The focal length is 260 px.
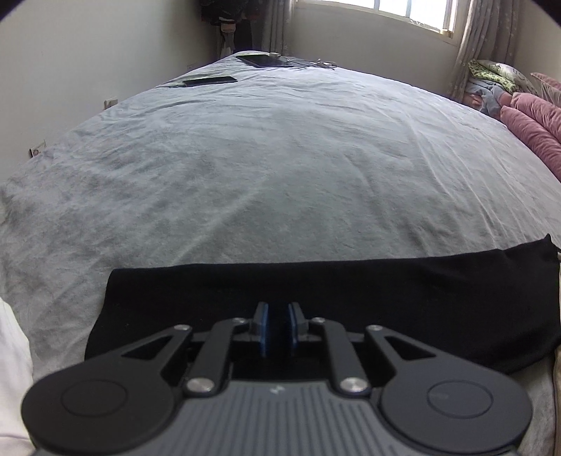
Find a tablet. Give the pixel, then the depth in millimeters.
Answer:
[265, 60], 981 millimeters

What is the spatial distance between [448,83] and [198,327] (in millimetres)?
2556

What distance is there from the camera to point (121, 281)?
0.578 ft

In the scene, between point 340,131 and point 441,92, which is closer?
point 340,131

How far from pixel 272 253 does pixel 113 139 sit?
1.195 feet

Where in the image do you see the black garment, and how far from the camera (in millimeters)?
(315,298), 178 millimeters

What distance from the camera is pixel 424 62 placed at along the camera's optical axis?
154.1 centimetres

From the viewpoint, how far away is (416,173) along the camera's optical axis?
1.061ft

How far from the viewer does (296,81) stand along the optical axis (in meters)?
0.695

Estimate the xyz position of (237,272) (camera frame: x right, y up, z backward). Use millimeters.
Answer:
(-28, -18, -189)

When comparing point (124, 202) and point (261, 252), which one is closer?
point (261, 252)

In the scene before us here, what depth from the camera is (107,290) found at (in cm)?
17.1

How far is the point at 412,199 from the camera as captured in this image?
27.8cm

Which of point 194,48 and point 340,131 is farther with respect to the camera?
point 194,48

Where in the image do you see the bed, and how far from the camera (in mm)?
(280, 168), 302 mm

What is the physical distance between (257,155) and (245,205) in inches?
4.17

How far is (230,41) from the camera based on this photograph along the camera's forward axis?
1681 mm

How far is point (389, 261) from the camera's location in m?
0.205

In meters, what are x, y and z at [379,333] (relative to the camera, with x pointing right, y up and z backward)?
(0.040, -0.033, -0.093)

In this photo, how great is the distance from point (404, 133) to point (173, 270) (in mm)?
483
